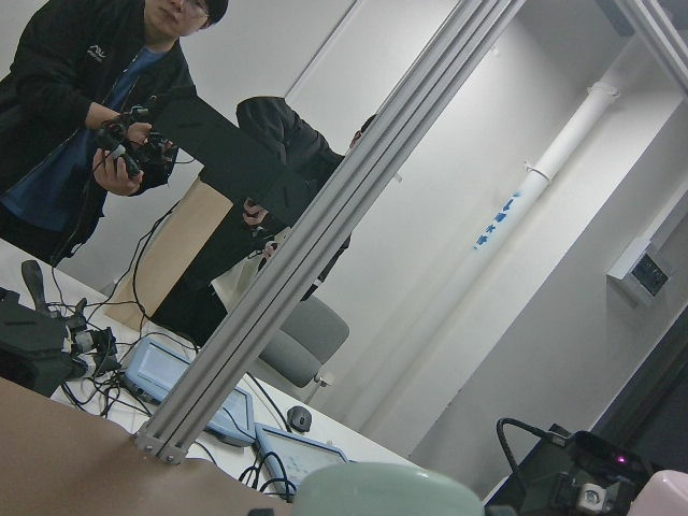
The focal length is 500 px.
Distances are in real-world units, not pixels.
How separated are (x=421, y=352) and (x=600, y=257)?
100.0 cm

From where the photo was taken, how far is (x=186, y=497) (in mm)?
631

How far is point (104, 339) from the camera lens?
95.4 cm

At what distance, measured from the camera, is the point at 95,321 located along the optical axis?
3.644ft

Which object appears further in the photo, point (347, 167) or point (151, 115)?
point (151, 115)

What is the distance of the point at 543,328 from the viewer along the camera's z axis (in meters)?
2.439

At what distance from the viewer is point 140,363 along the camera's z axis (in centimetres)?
102.2

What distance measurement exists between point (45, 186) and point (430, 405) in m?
1.890

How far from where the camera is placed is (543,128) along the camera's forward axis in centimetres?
284.7

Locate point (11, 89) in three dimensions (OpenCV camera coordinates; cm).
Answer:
(-89.3, -45.9, 133.2)

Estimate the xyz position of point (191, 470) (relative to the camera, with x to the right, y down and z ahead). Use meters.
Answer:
(-0.210, 0.287, 0.686)

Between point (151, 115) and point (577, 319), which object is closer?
point (151, 115)

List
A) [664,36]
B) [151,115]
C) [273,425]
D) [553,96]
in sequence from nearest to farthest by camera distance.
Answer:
[664,36]
[151,115]
[273,425]
[553,96]

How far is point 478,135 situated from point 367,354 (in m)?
1.382

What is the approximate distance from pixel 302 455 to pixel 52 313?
1.973ft

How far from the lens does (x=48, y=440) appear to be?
0.562 metres

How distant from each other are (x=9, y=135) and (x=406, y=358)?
199.2cm

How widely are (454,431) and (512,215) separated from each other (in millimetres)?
1121

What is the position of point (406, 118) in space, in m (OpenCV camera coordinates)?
(0.080, -0.182, 0.639)

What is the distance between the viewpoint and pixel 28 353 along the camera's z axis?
0.651 meters

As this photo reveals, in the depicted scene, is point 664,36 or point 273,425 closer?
point 664,36

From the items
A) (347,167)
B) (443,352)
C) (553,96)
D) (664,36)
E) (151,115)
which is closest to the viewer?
(347,167)

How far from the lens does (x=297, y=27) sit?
7.682ft
